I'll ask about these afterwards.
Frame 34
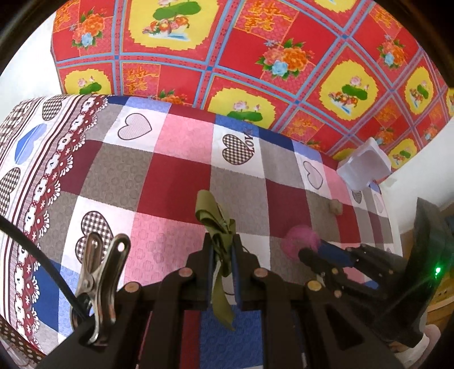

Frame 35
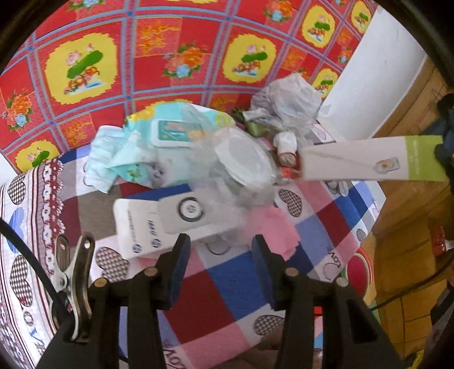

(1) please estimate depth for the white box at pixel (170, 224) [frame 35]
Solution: 19.0 cm
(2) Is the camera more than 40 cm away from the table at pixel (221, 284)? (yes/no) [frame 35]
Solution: no
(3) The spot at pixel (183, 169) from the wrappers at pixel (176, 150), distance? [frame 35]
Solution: 3.0 cm
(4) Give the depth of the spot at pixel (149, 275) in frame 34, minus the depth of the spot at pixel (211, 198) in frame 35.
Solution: -7.9 cm
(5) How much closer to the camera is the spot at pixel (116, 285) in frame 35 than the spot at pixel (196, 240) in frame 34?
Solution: 10.1 cm
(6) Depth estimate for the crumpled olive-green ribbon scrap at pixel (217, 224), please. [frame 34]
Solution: 10.8 cm
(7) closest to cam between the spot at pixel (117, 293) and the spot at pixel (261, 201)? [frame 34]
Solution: the spot at pixel (117, 293)
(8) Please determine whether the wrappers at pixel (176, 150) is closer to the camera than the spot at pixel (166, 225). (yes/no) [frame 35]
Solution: no
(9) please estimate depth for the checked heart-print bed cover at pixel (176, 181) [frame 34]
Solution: 19.1 cm
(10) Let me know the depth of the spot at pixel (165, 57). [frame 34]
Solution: 18.0 cm
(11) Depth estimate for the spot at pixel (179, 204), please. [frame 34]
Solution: 18.1 cm
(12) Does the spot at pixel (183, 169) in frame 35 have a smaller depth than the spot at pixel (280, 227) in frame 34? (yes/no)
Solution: no
